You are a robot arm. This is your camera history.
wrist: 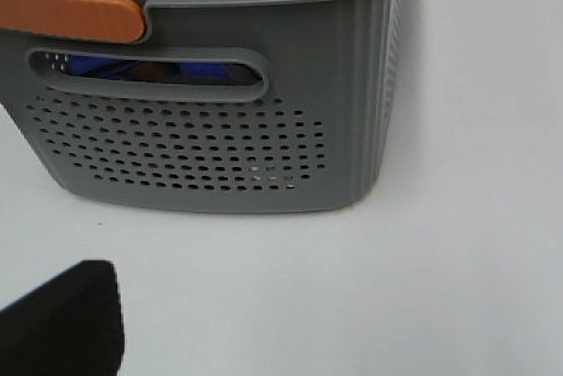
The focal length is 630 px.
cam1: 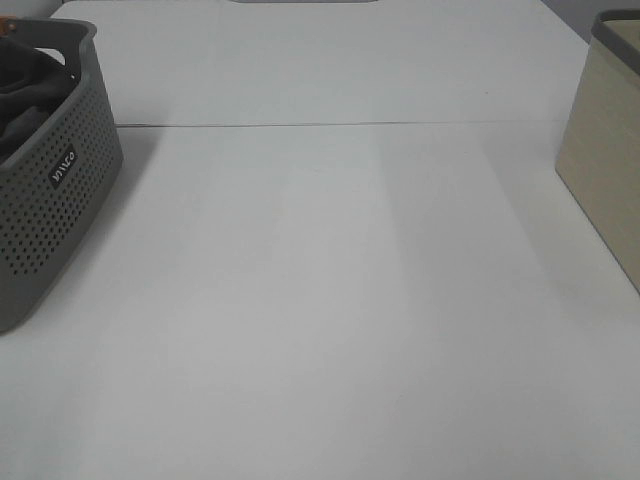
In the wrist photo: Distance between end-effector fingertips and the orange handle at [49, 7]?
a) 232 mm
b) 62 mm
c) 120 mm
a

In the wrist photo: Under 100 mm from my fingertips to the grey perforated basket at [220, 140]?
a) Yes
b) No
b

